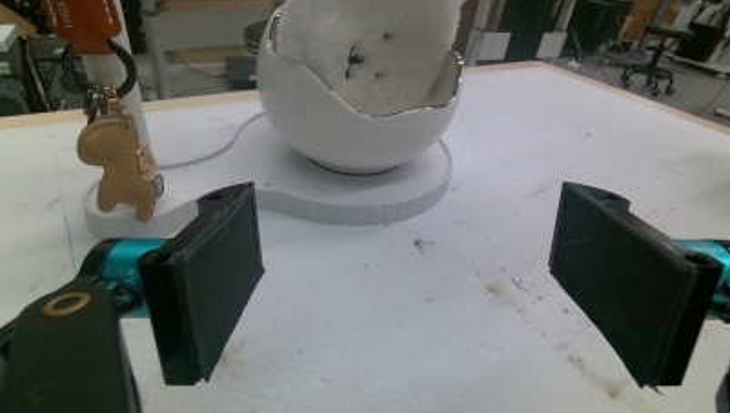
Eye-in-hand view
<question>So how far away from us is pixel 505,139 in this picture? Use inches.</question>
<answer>15.1 inches.</answer>
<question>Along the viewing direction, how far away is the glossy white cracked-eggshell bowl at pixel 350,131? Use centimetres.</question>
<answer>22.6 centimetres.</answer>
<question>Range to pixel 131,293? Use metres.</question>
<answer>0.074 metres.</answer>
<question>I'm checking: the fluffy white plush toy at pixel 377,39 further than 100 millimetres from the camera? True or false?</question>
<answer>True.</answer>
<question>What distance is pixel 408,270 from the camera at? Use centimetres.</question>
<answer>22.3 centimetres.</answer>
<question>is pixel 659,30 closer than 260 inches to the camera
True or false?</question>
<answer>True.</answer>
